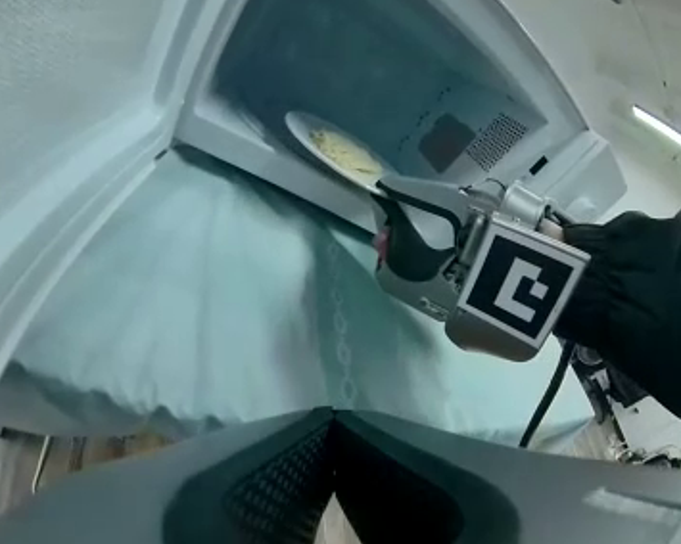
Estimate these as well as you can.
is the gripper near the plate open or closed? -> closed on the plate's edge
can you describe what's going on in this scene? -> a hand-held gripper with a black and white square marker on it is holding the edge of a pale plate at the opening of a white microwave. the plate has some pale yellowish food on it. the microwave sits on a light green cloth, and a dark sleeve reaches in from the right.
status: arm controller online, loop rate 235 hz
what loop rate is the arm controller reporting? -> the arm controller is reporting a loop rate of 235 hz.
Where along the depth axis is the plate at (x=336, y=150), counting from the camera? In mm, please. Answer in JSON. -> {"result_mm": 282}
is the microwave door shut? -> no, it's open
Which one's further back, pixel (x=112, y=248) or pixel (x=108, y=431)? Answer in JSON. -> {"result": "pixel (x=112, y=248)"}
